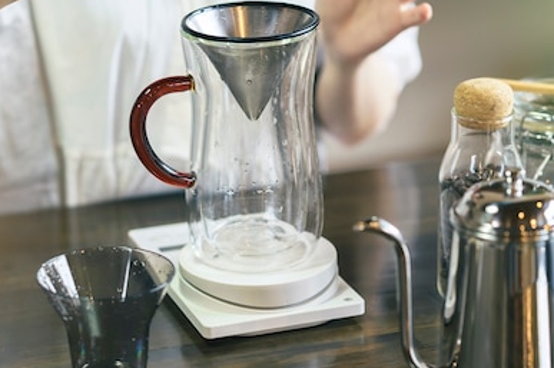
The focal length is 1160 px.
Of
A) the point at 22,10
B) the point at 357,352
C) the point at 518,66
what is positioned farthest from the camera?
the point at 518,66

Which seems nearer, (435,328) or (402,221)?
(435,328)

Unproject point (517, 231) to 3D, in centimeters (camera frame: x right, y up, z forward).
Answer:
(19, -4, 93)

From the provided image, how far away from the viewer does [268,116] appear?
115 centimetres

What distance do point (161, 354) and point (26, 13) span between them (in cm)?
71

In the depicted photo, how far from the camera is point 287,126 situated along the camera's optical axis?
1.16 meters

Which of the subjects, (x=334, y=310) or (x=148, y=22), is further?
(x=148, y=22)

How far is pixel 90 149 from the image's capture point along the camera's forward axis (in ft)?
5.49

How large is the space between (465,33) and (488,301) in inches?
87.7

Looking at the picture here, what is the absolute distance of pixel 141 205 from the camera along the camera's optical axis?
145 cm

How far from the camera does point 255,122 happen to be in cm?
115

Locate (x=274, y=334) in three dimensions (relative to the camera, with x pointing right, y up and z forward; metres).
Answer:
(0.00, -0.14, 1.11)

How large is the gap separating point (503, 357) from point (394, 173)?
0.62 meters

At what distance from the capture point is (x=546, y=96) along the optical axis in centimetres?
127

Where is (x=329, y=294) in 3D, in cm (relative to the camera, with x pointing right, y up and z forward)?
(5, -11, 115)

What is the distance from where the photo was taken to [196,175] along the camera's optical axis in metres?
1.17

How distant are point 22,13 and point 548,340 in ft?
3.12

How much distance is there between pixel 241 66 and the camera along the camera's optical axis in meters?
1.10

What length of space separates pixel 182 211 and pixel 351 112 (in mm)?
432

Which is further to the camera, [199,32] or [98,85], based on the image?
[98,85]

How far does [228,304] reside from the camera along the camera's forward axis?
3.71ft

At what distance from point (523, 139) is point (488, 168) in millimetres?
169

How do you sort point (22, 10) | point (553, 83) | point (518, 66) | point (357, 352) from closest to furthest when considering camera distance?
point (357, 352)
point (553, 83)
point (22, 10)
point (518, 66)
